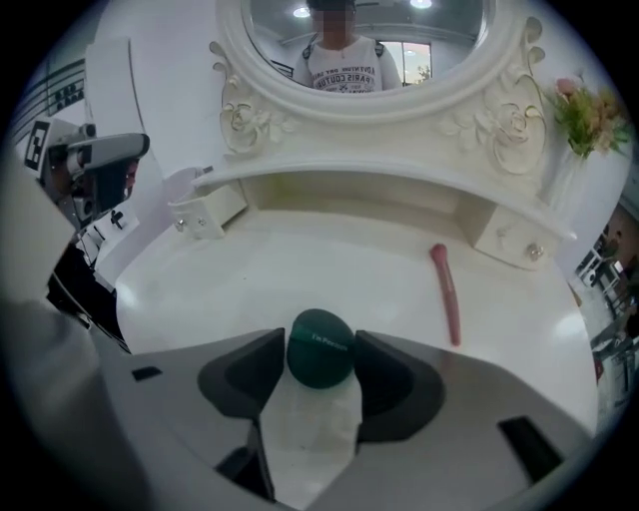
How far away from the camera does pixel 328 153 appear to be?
0.254 m

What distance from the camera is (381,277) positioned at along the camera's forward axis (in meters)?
0.152

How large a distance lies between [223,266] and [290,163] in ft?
0.553

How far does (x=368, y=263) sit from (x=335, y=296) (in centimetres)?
5.6

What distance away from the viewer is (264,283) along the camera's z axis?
0.522 ft

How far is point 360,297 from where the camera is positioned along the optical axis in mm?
138

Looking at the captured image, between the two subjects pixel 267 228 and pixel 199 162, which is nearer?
pixel 267 228

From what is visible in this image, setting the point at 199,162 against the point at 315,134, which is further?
the point at 199,162

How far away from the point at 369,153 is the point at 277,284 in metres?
0.261

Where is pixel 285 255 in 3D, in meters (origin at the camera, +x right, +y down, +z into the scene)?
(-0.046, -0.001, 0.188)

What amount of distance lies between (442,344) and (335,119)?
32.9 cm

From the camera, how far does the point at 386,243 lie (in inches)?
7.43

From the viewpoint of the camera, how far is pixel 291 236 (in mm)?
217

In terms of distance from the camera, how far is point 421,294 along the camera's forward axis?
0.132 m

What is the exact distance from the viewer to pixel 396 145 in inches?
7.99

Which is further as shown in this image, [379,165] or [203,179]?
[203,179]

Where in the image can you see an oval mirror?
(349, 41)

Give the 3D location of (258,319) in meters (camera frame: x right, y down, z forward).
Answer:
(-0.060, 0.059, 0.130)
